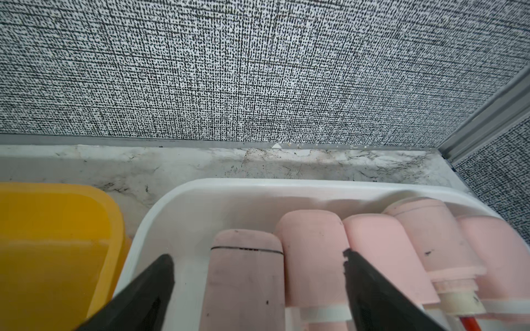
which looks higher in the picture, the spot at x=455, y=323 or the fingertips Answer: The fingertips.
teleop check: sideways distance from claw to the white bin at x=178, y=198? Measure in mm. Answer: 68 millimetres left.
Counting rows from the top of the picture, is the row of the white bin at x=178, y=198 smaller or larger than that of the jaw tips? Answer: Smaller.
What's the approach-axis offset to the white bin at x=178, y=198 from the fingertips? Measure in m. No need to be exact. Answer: Roughly 0.06 metres.
